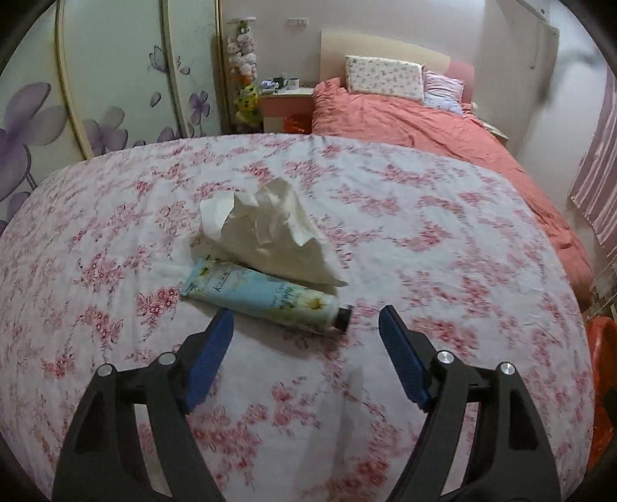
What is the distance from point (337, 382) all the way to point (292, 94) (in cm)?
189.7

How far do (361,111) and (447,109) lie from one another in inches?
38.57

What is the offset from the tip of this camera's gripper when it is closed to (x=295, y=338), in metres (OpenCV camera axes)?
(-0.007, 0.017, 0.006)

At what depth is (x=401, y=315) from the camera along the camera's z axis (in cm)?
14.8

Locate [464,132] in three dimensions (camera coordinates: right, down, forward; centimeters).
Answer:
(107.7, -82.6, 120.7)

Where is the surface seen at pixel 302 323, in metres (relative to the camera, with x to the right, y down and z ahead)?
(-0.003, 0.039, 0.127)

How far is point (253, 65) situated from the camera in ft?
4.839

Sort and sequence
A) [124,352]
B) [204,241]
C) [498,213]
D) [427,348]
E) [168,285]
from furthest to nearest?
[498,213], [204,241], [168,285], [124,352], [427,348]

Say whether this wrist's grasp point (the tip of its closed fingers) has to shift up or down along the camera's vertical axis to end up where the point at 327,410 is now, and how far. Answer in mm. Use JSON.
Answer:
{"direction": "down", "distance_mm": 52}

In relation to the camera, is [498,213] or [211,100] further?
[211,100]

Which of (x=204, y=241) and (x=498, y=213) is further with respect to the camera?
(x=498, y=213)

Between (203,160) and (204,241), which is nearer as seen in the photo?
(204,241)

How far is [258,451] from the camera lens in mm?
92

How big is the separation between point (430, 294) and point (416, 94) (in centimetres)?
200.4

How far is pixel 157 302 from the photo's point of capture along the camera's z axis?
0.145m

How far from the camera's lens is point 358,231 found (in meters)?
0.197

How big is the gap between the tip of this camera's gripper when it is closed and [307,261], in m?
0.030

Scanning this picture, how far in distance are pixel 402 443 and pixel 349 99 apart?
1.681 meters

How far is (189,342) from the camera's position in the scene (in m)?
0.082

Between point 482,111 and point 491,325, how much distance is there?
2.716 meters

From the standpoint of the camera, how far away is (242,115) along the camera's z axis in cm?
178.1

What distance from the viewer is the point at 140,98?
78.8cm

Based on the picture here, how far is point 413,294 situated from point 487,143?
1695 mm

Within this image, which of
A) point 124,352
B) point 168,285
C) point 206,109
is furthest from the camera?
point 206,109

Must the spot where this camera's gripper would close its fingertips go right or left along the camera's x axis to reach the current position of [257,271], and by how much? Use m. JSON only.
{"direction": "left", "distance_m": 0.032}

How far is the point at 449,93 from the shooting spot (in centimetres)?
143.7

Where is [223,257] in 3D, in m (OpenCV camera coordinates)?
(-0.061, 0.004, 0.165)
